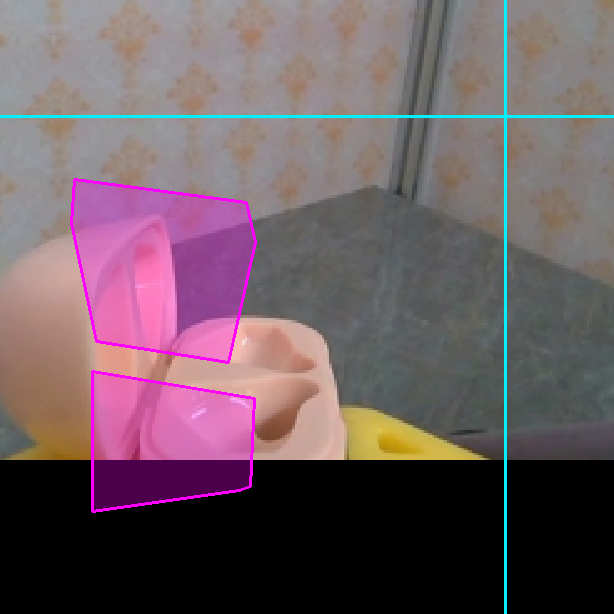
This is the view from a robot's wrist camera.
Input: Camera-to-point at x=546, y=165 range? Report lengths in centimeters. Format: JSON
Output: {"result_cm": 81.9}
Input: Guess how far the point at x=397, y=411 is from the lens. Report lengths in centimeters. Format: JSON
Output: {"result_cm": 51.3}
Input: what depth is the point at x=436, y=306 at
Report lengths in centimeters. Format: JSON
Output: {"result_cm": 65.4}
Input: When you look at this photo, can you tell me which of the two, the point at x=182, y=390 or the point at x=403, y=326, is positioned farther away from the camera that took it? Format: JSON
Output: {"result": "point at x=403, y=326"}
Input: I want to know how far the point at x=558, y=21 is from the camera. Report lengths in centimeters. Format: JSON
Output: {"result_cm": 76.7}
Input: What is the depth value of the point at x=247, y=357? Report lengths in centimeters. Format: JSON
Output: {"result_cm": 9.1}
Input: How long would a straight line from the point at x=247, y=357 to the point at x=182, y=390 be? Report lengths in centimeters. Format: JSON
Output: {"result_cm": 1.8}
